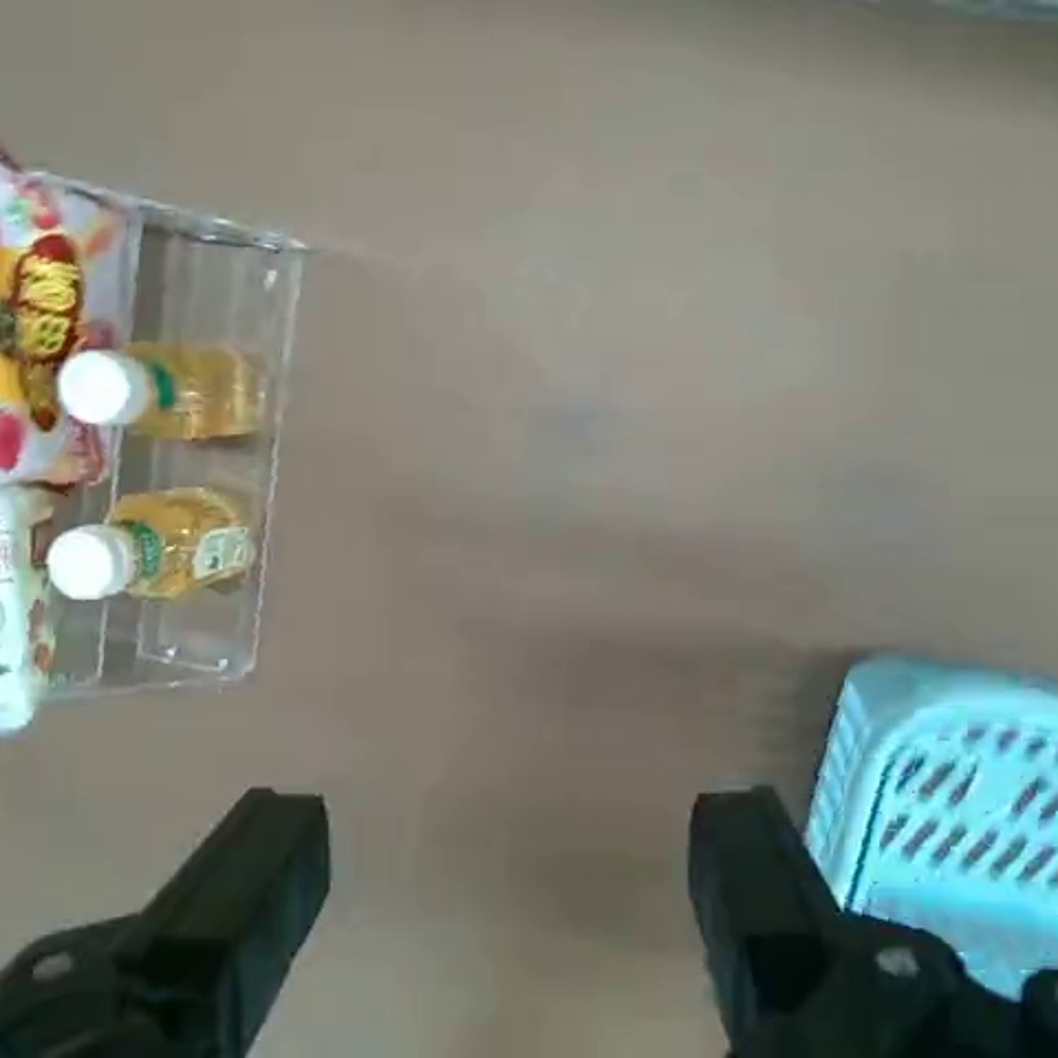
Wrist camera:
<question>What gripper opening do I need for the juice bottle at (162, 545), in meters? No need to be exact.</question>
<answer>0.07m</answer>
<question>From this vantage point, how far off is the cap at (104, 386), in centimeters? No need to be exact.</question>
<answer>45cm</answer>
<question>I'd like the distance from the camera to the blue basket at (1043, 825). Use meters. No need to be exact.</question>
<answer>0.61m</answer>
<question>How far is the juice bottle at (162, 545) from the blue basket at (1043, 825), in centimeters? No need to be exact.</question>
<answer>63cm</answer>
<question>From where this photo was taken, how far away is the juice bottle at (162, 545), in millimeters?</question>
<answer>506mm</answer>
